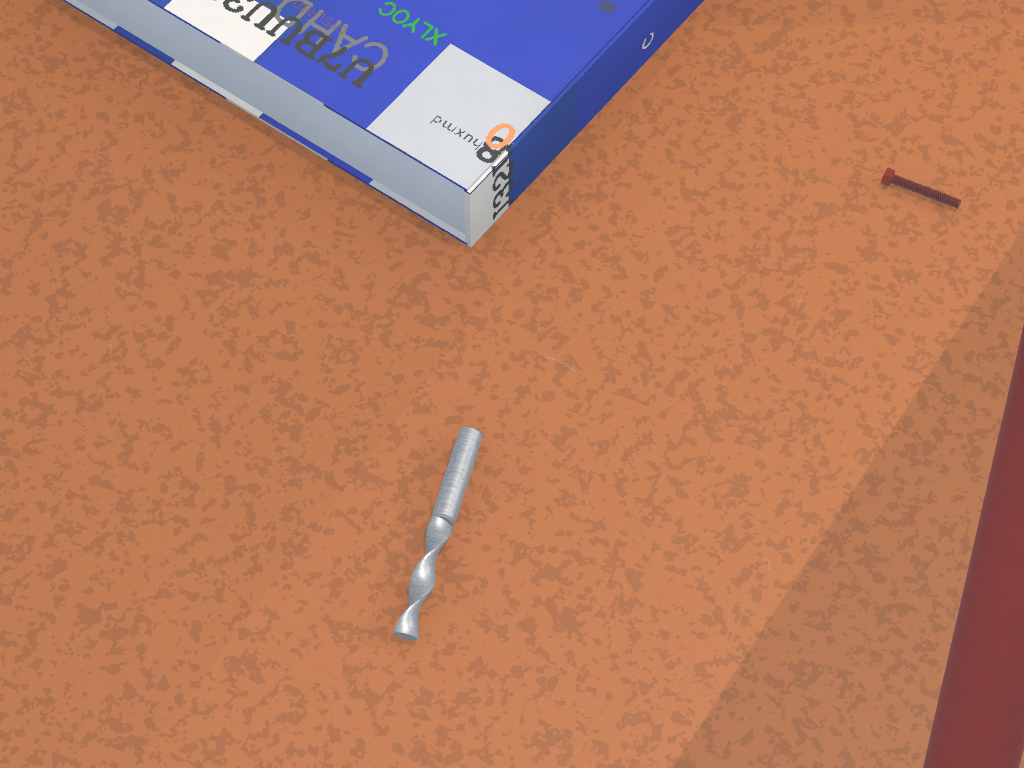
Distance of the bolt located at column 918, row 188 from the lens?
A: 225 millimeters B: 915 millimeters C: 112 millimeters D: 454 millimeters
B: 915 millimeters
Say the depth of pixel column 966, row 235.
A: 1370 millimeters B: 909 millimeters
B: 909 millimeters
Please compute the straight-line distance between the bolt located at column 918, row 188 and pixel column 107, row 74.
A: 235 millimeters B: 487 millimeters
A: 235 millimeters
What distance is there between pixel column 677, row 372 and pixel column 199, row 50?
A: 105 millimeters B: 169 millimeters C: 273 millimeters D: 65 millimeters
B: 169 millimeters
